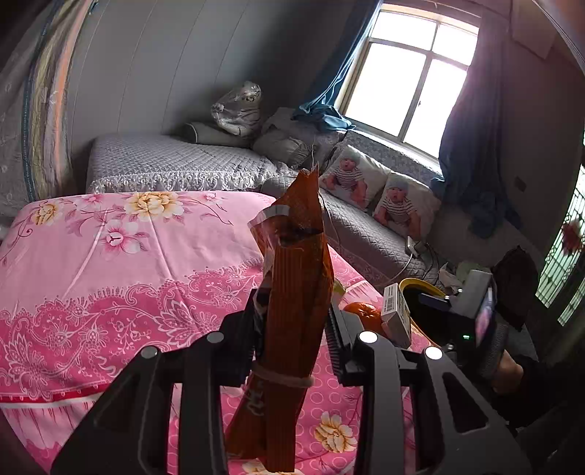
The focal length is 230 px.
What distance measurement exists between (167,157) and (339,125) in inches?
55.29

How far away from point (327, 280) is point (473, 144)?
1715 mm

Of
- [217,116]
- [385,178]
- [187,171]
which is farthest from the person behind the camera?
[217,116]

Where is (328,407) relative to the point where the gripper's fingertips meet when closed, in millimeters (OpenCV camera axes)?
(38, 150, 59)

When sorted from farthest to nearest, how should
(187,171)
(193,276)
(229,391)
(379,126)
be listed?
(379,126), (187,171), (193,276), (229,391)

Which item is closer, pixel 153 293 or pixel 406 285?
pixel 153 293

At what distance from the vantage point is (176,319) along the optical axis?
0.227m

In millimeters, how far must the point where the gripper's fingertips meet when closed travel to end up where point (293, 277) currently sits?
44

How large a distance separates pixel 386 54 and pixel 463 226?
1.870m

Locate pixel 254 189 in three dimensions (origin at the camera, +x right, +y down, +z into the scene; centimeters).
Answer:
(-22.7, -28.0, 127.6)

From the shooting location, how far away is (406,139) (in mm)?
1753

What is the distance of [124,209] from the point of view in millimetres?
346

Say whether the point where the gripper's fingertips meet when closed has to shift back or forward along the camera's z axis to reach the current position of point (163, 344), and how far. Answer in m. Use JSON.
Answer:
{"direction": "forward", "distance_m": 0.063}

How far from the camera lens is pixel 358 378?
6.4cm

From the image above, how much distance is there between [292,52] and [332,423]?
274.7 centimetres

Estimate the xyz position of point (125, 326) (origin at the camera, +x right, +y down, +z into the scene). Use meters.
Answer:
(-0.188, 0.101, 0.186)

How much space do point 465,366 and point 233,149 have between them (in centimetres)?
185.6

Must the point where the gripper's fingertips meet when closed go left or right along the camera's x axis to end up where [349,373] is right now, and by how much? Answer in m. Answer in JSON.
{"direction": "right", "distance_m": 0.019}

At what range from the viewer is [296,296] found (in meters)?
0.089

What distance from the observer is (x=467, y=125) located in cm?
108.2

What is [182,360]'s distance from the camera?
6.6cm

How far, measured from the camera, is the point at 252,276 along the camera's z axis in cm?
34.1

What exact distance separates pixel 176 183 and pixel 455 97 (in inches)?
90.07

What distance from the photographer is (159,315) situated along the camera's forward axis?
0.221 m

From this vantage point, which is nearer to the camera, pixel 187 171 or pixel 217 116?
pixel 187 171

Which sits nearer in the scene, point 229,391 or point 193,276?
point 229,391

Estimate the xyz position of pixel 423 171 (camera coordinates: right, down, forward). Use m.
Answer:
(0.927, -0.466, 1.356)
